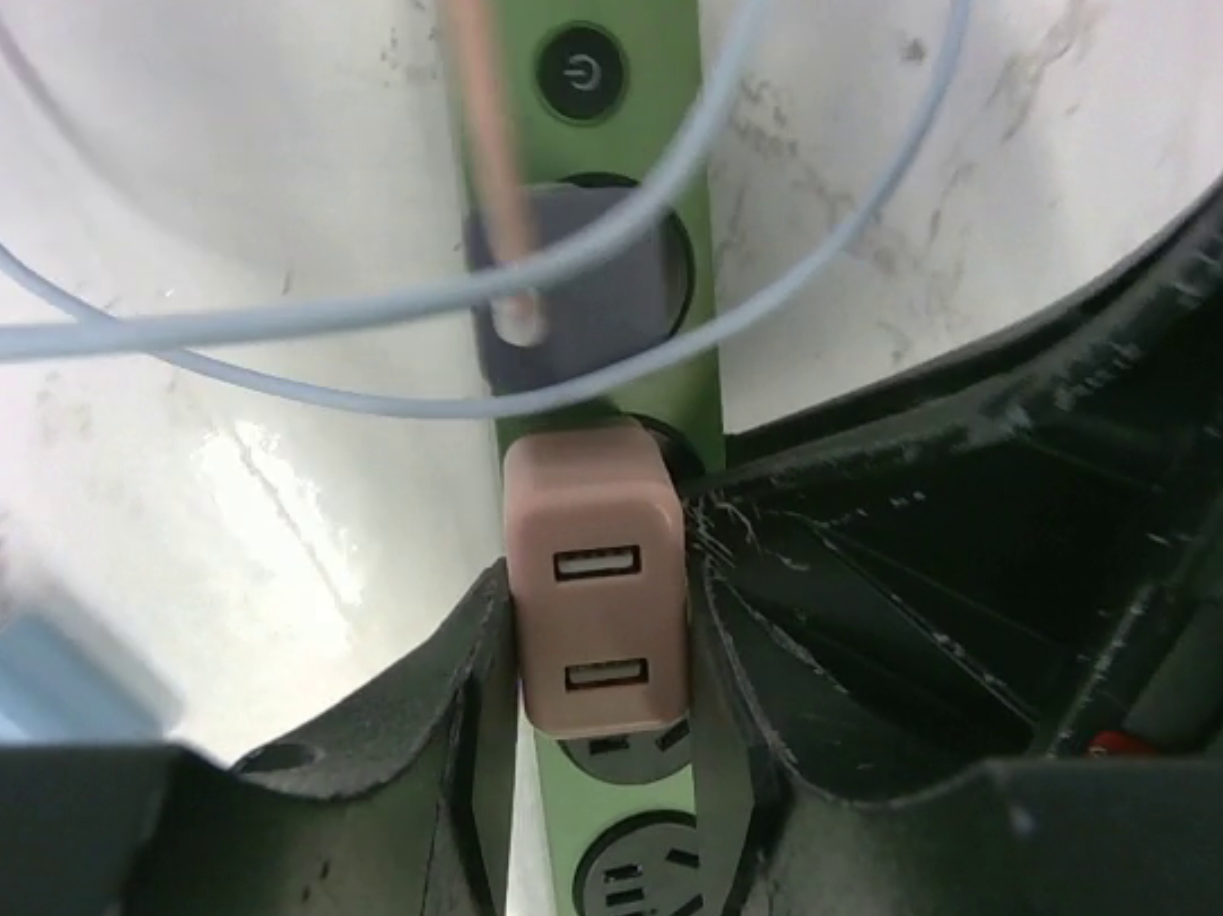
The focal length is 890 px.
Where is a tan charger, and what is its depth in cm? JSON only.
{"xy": [595, 591], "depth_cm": 12.9}
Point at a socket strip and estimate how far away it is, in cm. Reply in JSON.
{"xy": [647, 1], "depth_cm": 14.9}
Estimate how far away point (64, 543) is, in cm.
19.2
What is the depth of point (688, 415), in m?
0.172
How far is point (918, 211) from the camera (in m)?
0.206
